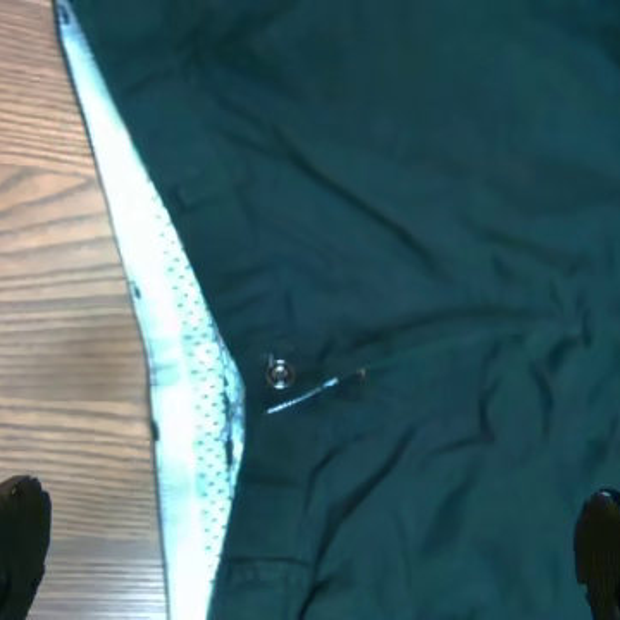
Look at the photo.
Query: Can you confirm the jaws are lined up with the small metal button seen at (278, 372) to within 2 inches?
Result: No
Query: Is the gripper going to be short of the small metal button seen at (278, 372) even after moving 4 inches in the direction it points?
Result: Yes
